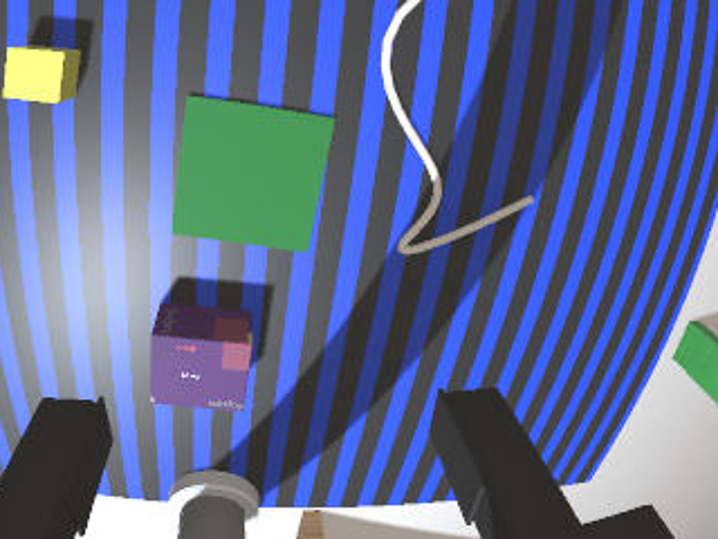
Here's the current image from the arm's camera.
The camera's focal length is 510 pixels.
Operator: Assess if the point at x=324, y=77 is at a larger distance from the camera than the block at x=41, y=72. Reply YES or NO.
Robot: YES
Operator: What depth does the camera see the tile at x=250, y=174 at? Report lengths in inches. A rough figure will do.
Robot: 12 in
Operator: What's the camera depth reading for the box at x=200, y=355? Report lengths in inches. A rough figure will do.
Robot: 13 in
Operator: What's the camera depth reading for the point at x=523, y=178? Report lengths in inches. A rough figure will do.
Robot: 14 in
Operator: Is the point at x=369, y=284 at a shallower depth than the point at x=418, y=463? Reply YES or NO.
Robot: YES
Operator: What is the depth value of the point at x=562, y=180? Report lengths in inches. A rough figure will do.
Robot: 15 in
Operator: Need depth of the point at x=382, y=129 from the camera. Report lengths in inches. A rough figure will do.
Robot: 13 in
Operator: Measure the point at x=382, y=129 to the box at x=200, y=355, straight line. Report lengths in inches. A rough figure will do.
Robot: 8 in
